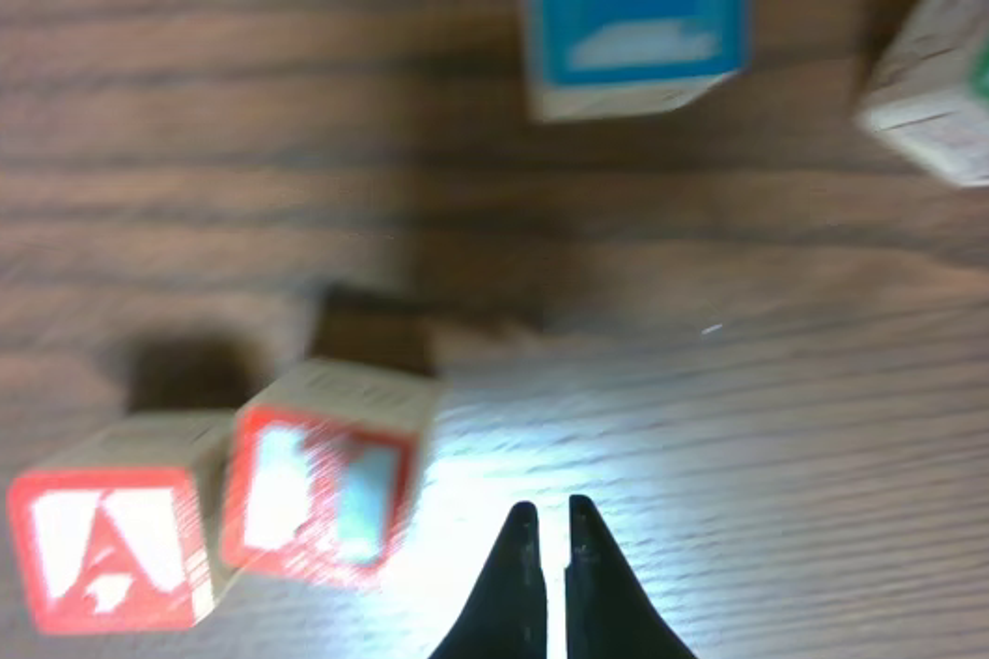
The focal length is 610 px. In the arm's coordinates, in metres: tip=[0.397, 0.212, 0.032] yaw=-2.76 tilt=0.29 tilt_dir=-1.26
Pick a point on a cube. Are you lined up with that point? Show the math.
Cube: pixel (114, 506)
Where the gripper would land: (534, 467)
Gap right in the picture: about -0.070 m
Gap up in the picture: about 0.005 m, after correcting for the viewing angle (in raw pixels, the point is below the landing spot)
Picture right, in the arm's axes = (cos(yaw), sin(yaw)) = (cos(-2.76), sin(-2.76)) = (-0.928, -0.372)
Picture up, in the arm's axes = (-sin(yaw), cos(yaw)) = (0.372, -0.928)
Move = gap right * picture right + gap up * picture up = -0.070 * (-0.928, -0.372) + 0.005 * (0.372, -0.928) = (0.067, 0.021) m
Target = tip + move = (0.397, 0.212) + (0.067, 0.021) = (0.464, 0.233) m
Distance to move = sqrt(0.067^2 + 0.021^2) = 0.070 m
Lined up (within 0.02 m)? 0.070 >= 0.02, so no
